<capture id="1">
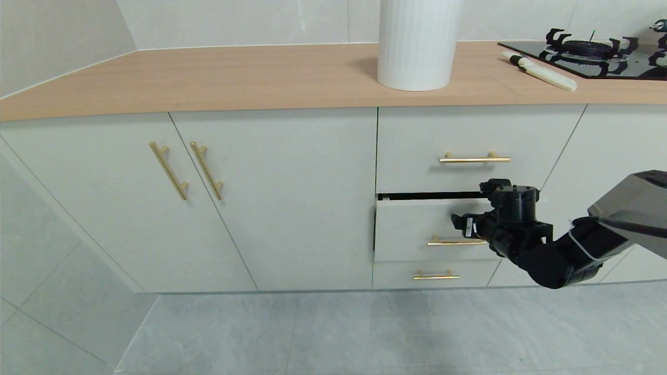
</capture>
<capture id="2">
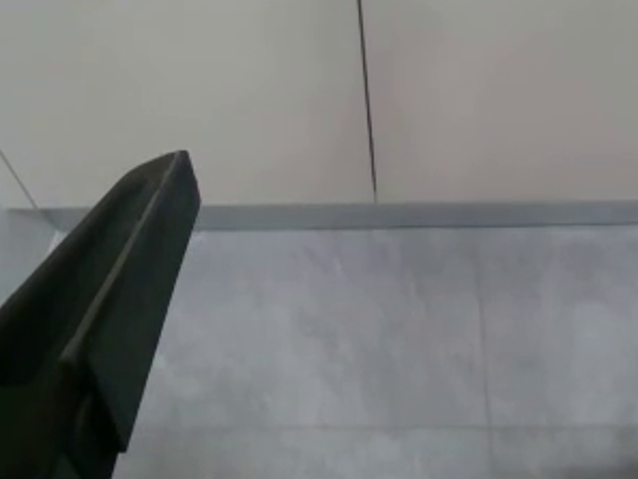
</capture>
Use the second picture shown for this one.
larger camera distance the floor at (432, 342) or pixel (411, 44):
the floor at (432, 342)
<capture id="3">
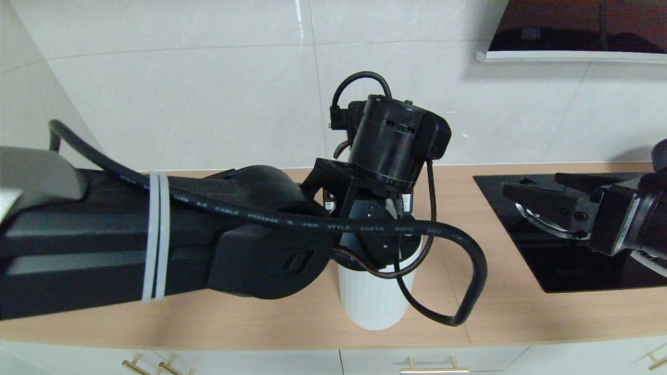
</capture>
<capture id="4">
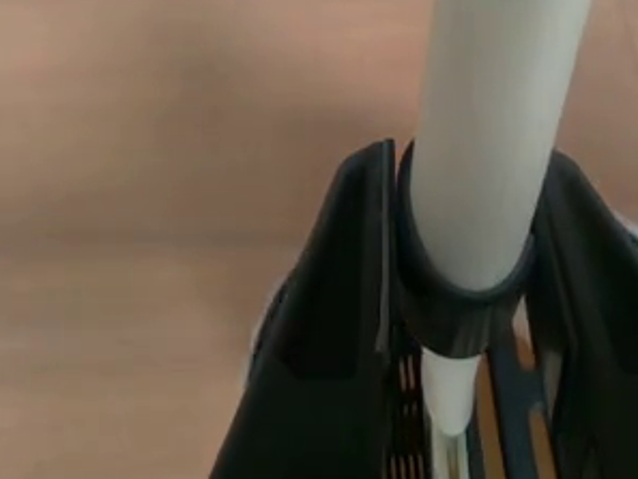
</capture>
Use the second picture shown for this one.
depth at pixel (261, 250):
40.0in
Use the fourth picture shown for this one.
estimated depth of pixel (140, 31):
19.6in
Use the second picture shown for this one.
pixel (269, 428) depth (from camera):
33.3in
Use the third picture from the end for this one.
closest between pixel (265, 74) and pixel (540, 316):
pixel (265, 74)
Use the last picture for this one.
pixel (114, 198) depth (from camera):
18.2in
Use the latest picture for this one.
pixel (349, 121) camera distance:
17.9in
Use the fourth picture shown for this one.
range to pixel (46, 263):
17.8in
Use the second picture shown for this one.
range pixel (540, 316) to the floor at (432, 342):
5.6in
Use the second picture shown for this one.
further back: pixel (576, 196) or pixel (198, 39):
pixel (576, 196)
